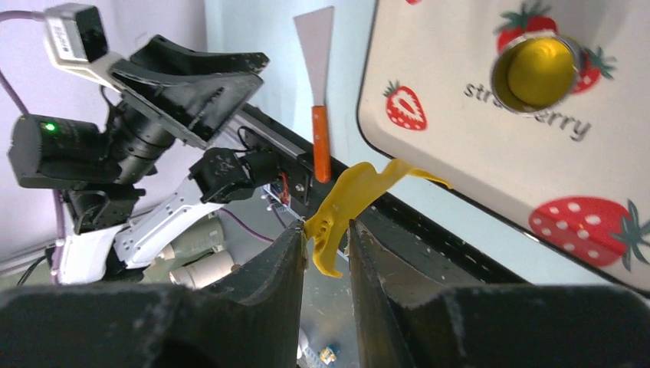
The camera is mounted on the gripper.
The range offset of point [184, 37] beyond point [572, 44] is 45.2 centimetres.
Of point [255, 64] and point [128, 248], the more remote from the camera is point [128, 248].
The range from the camera to point [287, 84] is 53.7 centimetres.
The z-distance from the camera to point [477, 70] is 31.2 centimetres.
From where the picture was taken, point [273, 251] is about 10.2 centimetres away.
Point [572, 44] and point [255, 64] sit about 28.2 centimetres from each other.
